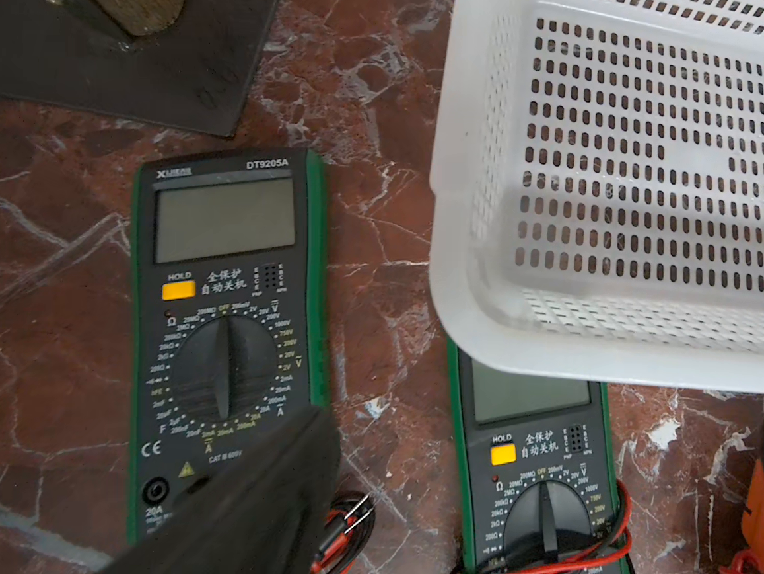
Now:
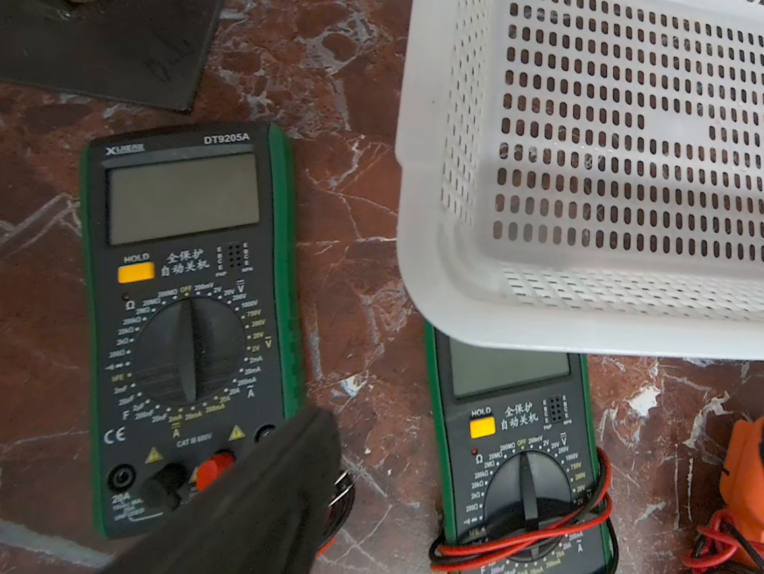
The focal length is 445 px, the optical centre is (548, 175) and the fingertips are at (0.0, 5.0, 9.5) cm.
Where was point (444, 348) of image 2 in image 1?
[466, 372]
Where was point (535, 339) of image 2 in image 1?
[558, 366]
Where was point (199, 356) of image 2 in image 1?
[233, 373]
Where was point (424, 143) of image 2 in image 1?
[459, 172]
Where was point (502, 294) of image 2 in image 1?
[525, 320]
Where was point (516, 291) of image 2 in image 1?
[540, 318]
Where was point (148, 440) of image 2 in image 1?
[182, 455]
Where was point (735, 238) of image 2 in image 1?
[755, 270]
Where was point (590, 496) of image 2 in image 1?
[609, 529]
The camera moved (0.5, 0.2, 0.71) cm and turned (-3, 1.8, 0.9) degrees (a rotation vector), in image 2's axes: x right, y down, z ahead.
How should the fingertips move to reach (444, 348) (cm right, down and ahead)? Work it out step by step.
In image 1: (466, 372)
Lens distortion: small
With the camera's turn undone = (466, 372) rotated by (3, -1.8, -0.9) degrees = (456, 347)
Shift in x = 456 − 444 = 12 px
Pixels from centre = 456 − 548 = -92 px
Depth = (focal length × move right − pixels from centre × move ahead) / shift = (445 × 0.5 − (-92) × 0.71) / 12 = (222.5 − (-65.32)) / 12 = 287.82 / 12 = 24.0 cm
Right of the camera ≈ -5.6 cm
Down from the camera ≈ 8.7 cm
Offset = (right, down, depth) − fingertips = (-5.6, 8.7, 24.0) − (0.0, 5.0, 9.5) = (-5.6, 3.7, 14.5) cm
Between the fingers? no
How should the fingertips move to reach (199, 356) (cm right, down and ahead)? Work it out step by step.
In image 1: (233, 373)
Lens distortion: small
With the camera's turn undone = (233, 373) rotated by (3, -1.8, -0.9) degrees = (222, 355)
Shift in x = 222 − 199 = 23 px
Pixels from centre = 222 − 548 = -326 px
Depth = (focal length × move right − pixels from centre × move ahead) / shift = (445 × 0.5 − (-326) × 0.71) / 23 = (222.5 − (-231.46)) / 23 = 453.96 / 23 = 19.7 cm
Right of the camera ≈ -15.5 cm
Down from the camera ≈ 7.5 cm
Offset = (right, down, depth) − fingertips = (-15.5, 7.5, 19.7) − (0.0, 5.0, 9.5) = (-15.5, 2.5, 10.2) cm
Between the fingers? no
